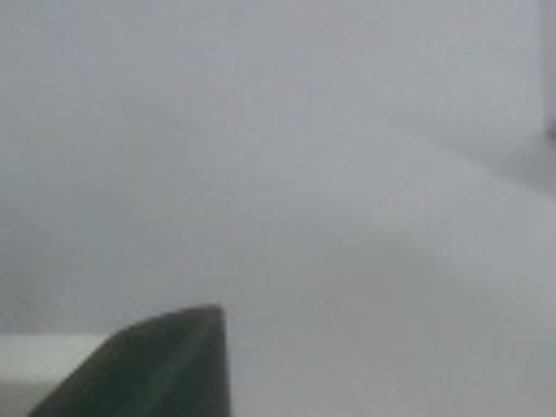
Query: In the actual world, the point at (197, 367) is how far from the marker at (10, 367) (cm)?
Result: I'd say 18.1 cm.
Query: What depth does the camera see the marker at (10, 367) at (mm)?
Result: It's about 256 mm away.
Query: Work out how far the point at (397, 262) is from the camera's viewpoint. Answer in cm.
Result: It's about 29.2 cm away.
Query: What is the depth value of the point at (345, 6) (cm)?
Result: The camera is 43.2 cm from the point at (345, 6).
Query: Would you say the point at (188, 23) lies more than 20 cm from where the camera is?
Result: Yes
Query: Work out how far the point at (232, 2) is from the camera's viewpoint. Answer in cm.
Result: About 45.6 cm.
